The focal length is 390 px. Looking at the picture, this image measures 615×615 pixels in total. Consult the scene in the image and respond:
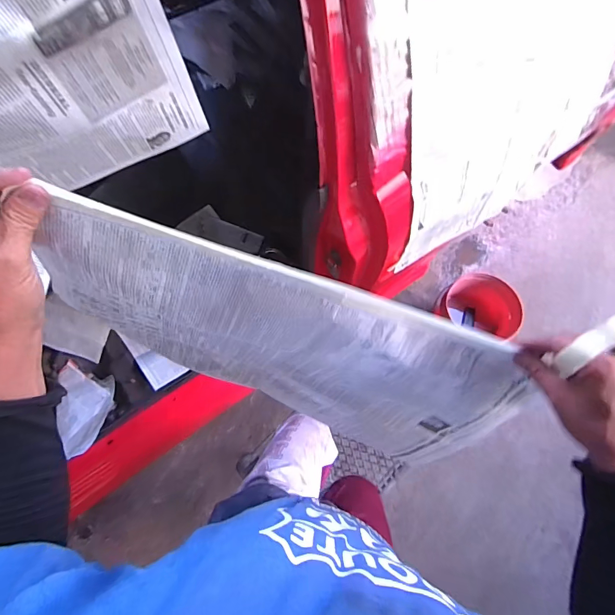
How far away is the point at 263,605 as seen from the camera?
20.0 cm

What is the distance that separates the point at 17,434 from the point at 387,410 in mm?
402

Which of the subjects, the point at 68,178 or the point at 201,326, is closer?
the point at 201,326

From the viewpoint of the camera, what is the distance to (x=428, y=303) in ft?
6.460

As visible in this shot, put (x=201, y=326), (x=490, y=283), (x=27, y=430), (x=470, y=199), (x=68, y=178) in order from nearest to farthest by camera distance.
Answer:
(x=27, y=430) < (x=201, y=326) < (x=68, y=178) < (x=470, y=199) < (x=490, y=283)

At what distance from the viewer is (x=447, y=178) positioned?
803 mm

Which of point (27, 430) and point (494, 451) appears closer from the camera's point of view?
point (27, 430)

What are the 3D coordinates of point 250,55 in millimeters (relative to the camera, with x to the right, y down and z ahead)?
(-171, -749, 1148)

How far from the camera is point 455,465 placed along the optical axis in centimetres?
170.4

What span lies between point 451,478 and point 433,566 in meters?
0.372

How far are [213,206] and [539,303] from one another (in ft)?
5.790

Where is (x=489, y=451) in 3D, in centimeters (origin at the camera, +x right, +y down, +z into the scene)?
(78.9, 62.3, 166.9)

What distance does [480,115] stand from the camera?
74.6 centimetres

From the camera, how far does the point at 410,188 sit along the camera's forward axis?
77.1 cm

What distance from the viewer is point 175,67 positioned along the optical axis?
50.4cm

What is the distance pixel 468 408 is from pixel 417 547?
5.103 feet

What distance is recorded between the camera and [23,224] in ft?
0.907

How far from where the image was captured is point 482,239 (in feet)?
6.963

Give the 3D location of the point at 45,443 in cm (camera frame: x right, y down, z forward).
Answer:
(-22.9, 11.9, 33.6)

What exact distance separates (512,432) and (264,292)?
5.640 ft

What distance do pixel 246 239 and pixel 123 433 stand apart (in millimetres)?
793

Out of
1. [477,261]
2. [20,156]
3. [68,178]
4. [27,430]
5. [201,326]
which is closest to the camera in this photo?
[27,430]
